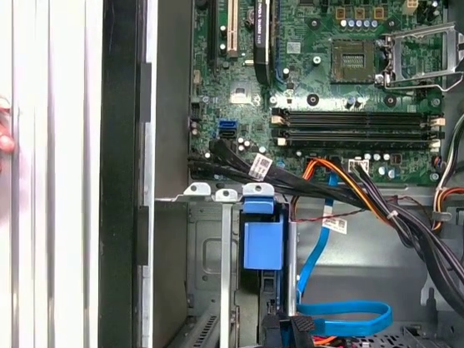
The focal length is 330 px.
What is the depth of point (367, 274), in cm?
34.2
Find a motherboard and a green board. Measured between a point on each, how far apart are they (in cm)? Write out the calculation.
Motherboard: pixel (301, 81), depth: about 32.6 cm
Green board: pixel (228, 93), depth: about 32.8 cm
Difference across the image: about 7.3 cm
Depth difference = 32.8 - 32.6 = 0.2 cm
Total distance = sqrt(difference across the image^2 + depth difference^2) = sqrt(7.3^2 + 0.2^2) = 7.3 cm
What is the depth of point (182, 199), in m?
0.194
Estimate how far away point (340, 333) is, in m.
0.173
